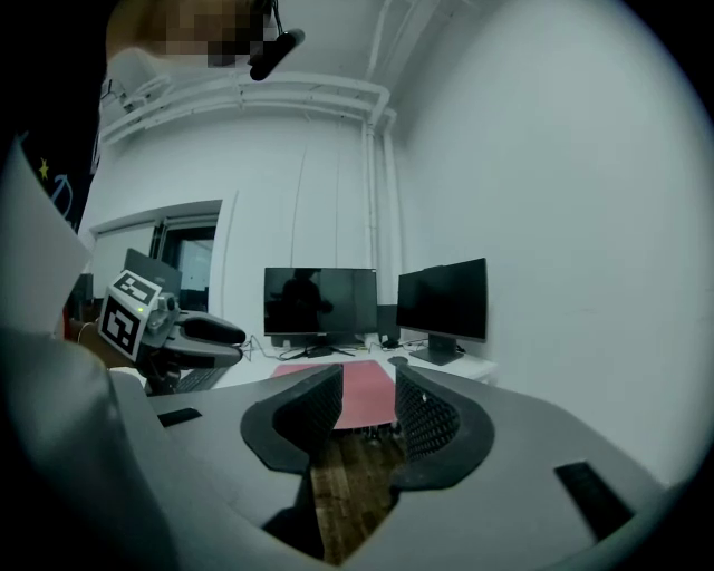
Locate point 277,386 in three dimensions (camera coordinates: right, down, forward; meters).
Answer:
(-0.038, 0.045, 0.063)

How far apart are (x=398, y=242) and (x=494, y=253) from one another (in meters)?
0.663

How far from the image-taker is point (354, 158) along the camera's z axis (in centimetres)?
131.1

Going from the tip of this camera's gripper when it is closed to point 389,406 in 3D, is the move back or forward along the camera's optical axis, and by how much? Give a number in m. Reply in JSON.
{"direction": "forward", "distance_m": 0.307}

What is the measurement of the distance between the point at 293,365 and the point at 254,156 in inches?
62.75

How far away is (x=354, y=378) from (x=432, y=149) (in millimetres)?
1614

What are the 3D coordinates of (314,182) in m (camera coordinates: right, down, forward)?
(-0.394, -0.797, 1.188)

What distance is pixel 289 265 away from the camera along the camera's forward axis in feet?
3.534

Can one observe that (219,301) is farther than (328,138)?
No

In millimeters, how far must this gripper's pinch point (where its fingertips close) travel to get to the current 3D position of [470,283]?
669

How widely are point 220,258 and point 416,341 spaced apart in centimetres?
142.7

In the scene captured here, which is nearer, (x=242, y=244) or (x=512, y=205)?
(x=512, y=205)

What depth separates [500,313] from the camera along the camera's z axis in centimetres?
65.7

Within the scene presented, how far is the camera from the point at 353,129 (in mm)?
1362

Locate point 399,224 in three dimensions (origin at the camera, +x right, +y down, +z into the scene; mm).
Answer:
(273, -450, 1242)

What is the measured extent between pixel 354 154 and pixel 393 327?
1503 mm

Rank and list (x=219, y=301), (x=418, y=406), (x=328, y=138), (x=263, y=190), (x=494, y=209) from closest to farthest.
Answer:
(x=418, y=406), (x=494, y=209), (x=219, y=301), (x=263, y=190), (x=328, y=138)

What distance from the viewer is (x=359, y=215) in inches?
49.34

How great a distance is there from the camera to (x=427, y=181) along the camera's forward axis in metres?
1.167

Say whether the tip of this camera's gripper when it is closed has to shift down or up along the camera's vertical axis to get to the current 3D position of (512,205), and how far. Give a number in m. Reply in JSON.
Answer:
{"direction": "up", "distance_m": 0.408}

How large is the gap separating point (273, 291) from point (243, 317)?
37.8cm

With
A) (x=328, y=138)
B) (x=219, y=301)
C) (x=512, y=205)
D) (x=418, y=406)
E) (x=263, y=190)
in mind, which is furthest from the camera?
(x=328, y=138)

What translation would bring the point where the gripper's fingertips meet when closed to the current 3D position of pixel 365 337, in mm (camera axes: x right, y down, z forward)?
(14, 261, 853)

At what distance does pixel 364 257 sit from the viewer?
3.840ft

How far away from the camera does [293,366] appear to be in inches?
26.59

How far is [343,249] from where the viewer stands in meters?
1.189

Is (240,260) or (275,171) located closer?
(240,260)
